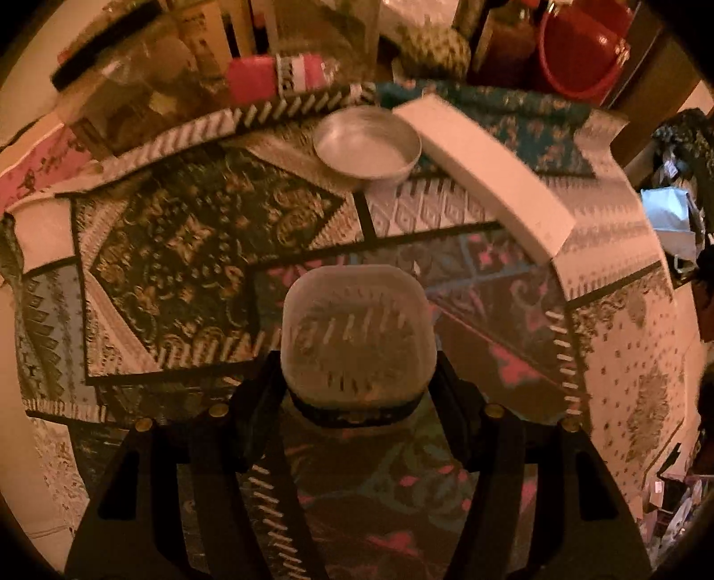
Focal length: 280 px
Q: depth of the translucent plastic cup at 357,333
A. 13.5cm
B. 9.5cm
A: B
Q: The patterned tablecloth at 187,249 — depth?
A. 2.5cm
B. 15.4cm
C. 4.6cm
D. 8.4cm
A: B
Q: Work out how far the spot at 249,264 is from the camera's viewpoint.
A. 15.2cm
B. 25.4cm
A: A
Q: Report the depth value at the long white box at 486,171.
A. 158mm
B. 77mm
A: A
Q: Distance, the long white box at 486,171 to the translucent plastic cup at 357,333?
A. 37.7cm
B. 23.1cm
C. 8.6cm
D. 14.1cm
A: D
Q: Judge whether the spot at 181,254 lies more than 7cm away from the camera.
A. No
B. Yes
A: B
